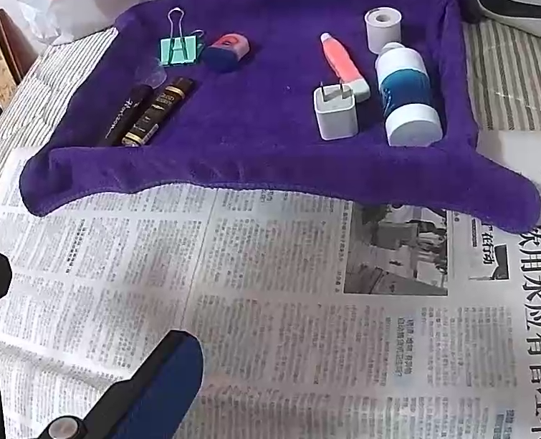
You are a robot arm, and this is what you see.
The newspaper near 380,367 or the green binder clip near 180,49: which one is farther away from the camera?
green binder clip

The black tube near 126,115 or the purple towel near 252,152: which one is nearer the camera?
purple towel

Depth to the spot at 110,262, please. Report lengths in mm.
310

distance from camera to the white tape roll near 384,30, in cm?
31.7

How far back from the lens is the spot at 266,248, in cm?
28.0

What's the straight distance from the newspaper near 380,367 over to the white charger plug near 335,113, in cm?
16.3

